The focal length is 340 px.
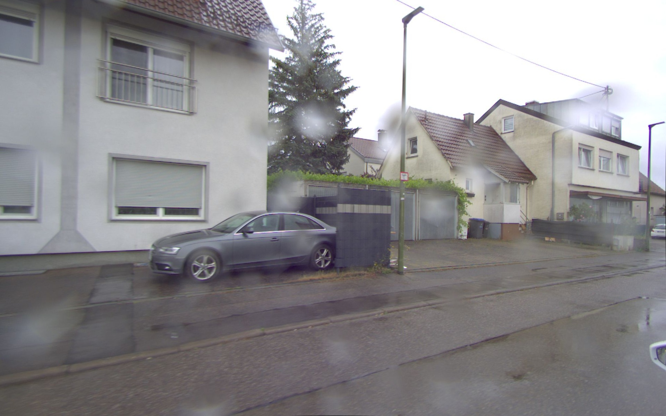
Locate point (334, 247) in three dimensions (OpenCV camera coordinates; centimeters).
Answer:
(-2, 83, 791)

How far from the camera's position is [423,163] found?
19769mm

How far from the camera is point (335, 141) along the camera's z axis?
2517 centimetres

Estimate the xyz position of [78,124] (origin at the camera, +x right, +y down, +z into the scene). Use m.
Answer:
(-5.95, -1.90, 7.91)

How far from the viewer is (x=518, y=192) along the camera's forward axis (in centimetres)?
2200

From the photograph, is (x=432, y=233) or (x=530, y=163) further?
(x=530, y=163)

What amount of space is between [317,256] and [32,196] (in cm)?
653

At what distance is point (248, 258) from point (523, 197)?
20705 millimetres

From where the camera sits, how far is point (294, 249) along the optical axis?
7.81 meters

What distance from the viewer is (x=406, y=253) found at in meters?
11.0

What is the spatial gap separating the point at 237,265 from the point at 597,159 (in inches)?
998

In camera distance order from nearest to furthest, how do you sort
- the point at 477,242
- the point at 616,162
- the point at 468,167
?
1. the point at 477,242
2. the point at 468,167
3. the point at 616,162

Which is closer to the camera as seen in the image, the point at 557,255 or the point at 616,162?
the point at 557,255

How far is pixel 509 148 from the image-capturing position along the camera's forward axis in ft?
76.9

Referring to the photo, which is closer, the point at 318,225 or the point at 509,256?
the point at 318,225

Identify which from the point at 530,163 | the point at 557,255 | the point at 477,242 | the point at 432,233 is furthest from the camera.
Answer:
the point at 530,163

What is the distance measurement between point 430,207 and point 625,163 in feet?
61.6

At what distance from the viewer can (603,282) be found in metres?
8.31

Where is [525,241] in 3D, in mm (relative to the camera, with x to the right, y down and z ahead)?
(9421, 1482, 16944)

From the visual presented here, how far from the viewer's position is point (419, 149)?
20058 mm

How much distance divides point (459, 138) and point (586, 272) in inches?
491

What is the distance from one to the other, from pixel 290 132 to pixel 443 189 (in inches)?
486

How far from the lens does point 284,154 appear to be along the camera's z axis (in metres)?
22.8
